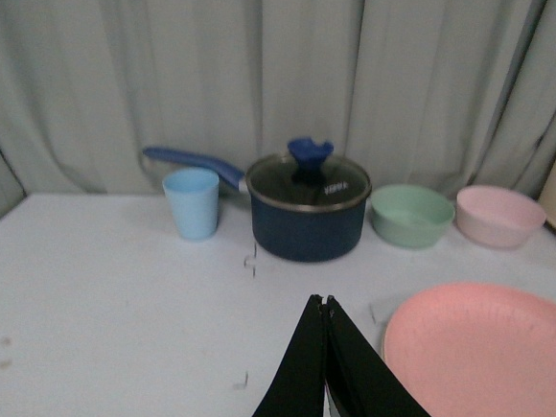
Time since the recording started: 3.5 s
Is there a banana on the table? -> No, there isn't.
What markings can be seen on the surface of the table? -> The white tabletop has a few small dark marks and smudges on it.
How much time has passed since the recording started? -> 3.5 seconds have passed since the recording started.
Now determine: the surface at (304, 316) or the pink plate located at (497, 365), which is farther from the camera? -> the pink plate located at (497, 365)
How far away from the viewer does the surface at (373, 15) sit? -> 464 mm
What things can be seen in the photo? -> Pot with lid, cup, two bowls, plate, table, curtain, black gripper
